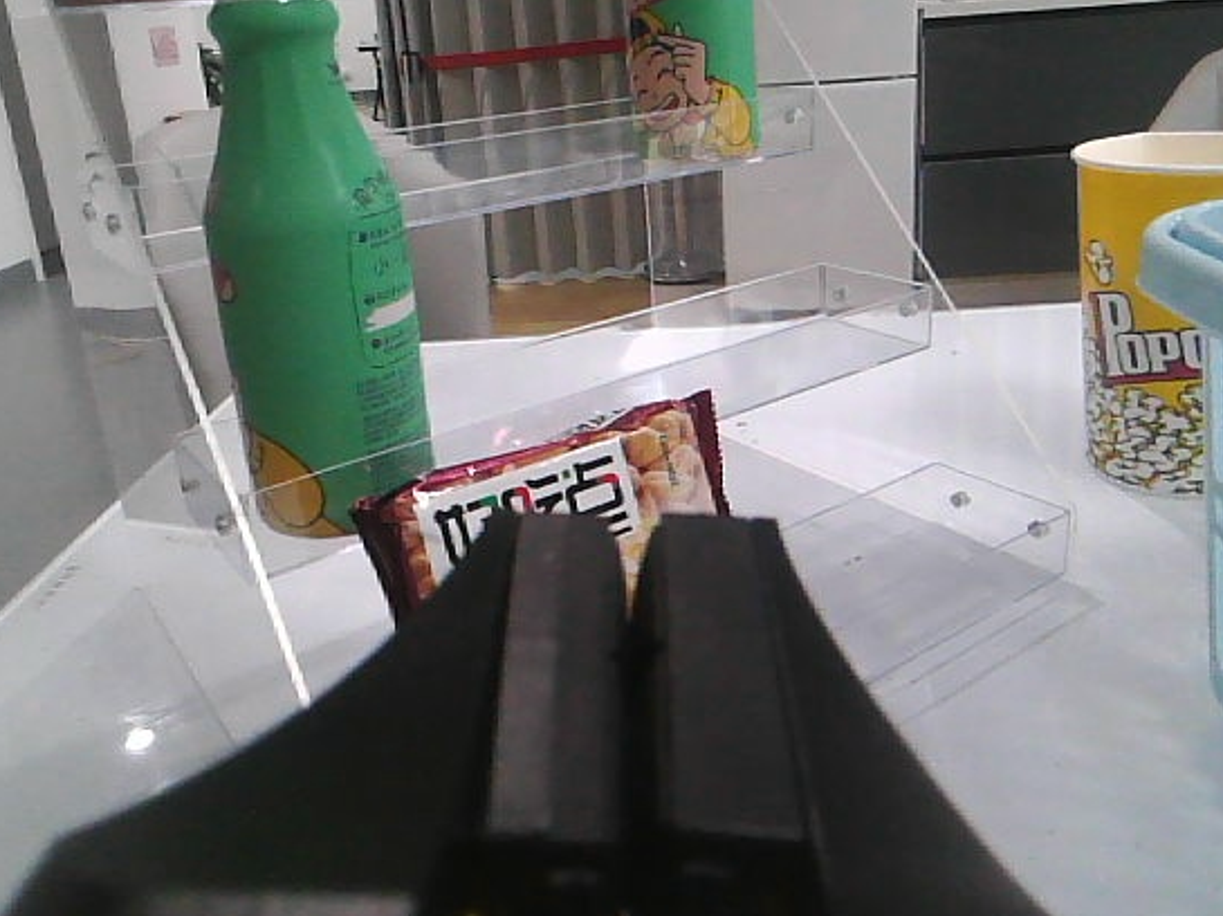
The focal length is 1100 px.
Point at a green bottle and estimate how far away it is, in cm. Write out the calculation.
Pixel: (308, 236)
Edges: (204, 238), (401, 205)
Apparent size = sqrt((401 - 204)**2 + (238 - 205)**2) = 200 px
Actual size ~ 6.4 cm
Distance = focal length * actual size / apparent size = 1100 * 6.4 / 200 = 35.2 cm
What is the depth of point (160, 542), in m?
0.615
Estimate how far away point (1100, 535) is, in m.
0.553
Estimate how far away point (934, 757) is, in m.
0.406
